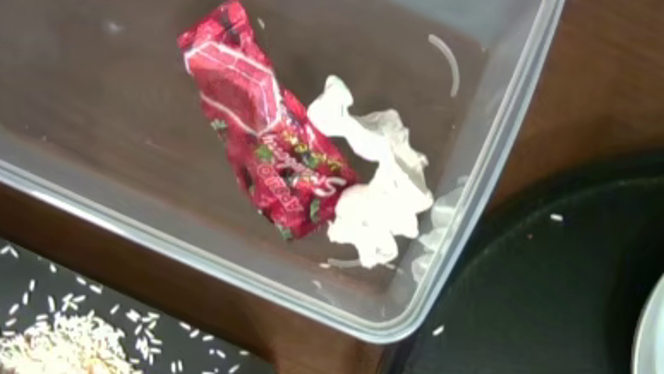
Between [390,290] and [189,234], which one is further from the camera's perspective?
[189,234]

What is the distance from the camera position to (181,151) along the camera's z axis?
331 mm

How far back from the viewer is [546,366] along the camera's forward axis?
0.30 m

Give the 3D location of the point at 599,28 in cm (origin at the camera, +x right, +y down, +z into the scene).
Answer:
(16.1, -9.5, 32.9)

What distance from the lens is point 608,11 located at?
330 millimetres

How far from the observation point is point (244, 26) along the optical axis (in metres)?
0.32

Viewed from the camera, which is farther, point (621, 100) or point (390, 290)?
point (621, 100)

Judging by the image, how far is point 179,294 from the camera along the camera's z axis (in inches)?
12.63

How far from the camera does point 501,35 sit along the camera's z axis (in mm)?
307

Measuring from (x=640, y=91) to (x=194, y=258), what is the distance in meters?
0.27

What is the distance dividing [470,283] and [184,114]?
191mm

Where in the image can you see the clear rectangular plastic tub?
[501, 79]

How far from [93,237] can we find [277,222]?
0.11 metres

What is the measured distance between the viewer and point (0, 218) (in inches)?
13.04

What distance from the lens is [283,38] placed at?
33.6 centimetres

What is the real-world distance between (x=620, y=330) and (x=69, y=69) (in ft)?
1.16

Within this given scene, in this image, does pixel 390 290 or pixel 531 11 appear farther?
pixel 390 290

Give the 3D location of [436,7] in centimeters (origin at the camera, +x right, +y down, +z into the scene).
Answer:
(6.1, -10.3, 32.6)
